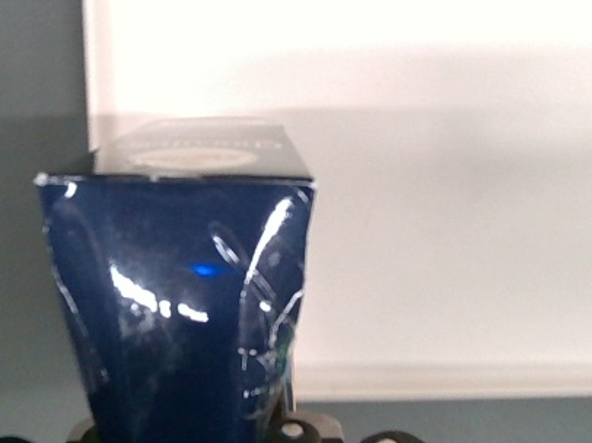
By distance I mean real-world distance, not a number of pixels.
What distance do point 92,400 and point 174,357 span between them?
0.016 meters

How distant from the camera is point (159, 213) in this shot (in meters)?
0.080

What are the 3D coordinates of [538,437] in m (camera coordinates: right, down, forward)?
(0.143, 0.128, 0.352)

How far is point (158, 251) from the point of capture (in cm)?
8.0

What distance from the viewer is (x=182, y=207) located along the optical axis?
0.263ft

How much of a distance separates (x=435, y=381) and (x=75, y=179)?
0.272m

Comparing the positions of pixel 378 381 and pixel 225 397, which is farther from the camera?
pixel 378 381

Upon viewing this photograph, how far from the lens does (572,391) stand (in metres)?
0.330

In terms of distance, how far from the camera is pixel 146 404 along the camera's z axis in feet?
0.274

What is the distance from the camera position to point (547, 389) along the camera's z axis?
32.2 centimetres

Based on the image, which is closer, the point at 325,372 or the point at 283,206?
the point at 283,206

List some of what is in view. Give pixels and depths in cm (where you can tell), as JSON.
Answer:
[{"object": "tray", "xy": [480, 163]}, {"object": "dark blue box", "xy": [177, 338], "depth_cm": 8.2}]

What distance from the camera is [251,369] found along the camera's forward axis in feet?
0.285

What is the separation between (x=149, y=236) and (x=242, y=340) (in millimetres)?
21

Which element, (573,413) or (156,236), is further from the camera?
(573,413)

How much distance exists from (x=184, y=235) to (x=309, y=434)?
5.8cm

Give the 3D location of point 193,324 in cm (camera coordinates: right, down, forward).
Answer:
(-1.5, 1.5, 8.2)

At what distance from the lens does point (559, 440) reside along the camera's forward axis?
1.161ft
